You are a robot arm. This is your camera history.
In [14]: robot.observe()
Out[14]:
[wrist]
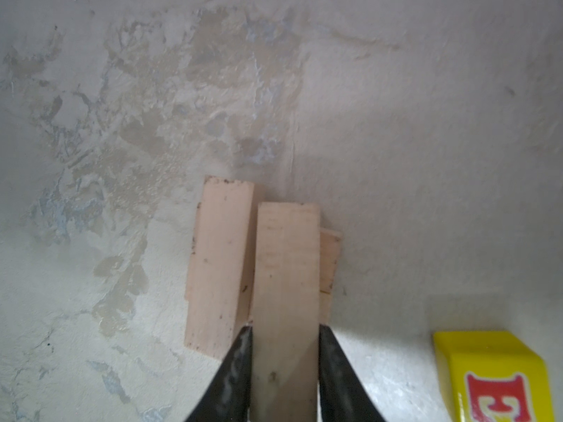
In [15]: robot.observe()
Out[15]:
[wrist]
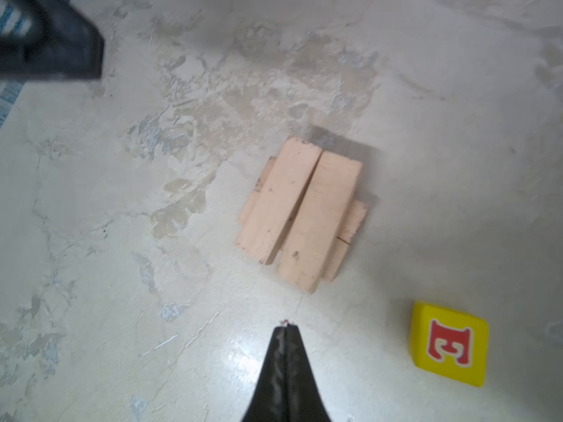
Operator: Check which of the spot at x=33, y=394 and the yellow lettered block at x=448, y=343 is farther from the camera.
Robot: the spot at x=33, y=394
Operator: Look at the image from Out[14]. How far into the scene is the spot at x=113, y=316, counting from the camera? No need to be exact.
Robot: 7 inches
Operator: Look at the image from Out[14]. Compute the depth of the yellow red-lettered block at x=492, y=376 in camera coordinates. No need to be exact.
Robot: 3 inches
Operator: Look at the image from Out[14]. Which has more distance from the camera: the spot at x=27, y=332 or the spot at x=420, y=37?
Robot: the spot at x=27, y=332
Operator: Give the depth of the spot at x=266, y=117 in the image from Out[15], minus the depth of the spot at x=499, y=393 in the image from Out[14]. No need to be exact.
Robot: 4 inches
